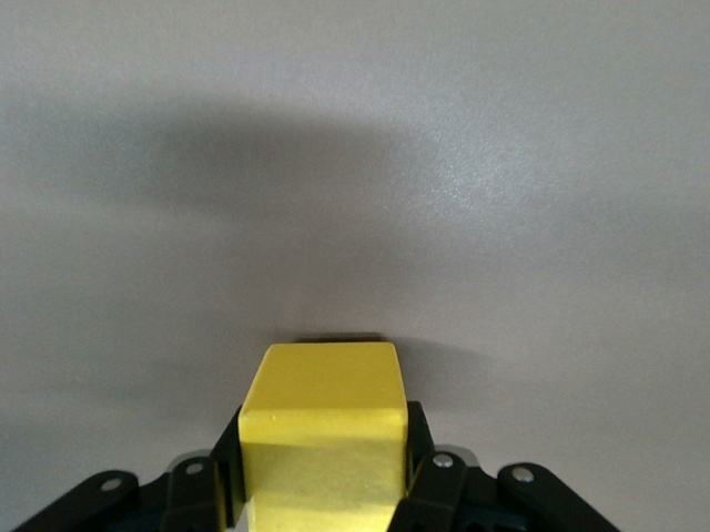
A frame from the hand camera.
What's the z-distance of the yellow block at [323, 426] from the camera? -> ~4.9 in
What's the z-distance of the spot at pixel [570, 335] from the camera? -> ~6.9 in
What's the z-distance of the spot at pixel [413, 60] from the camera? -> ~5.9 in
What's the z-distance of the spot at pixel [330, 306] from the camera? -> ~6.7 in
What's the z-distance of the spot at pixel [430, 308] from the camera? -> ~6.8 in
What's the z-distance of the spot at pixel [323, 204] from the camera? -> ~6.3 in
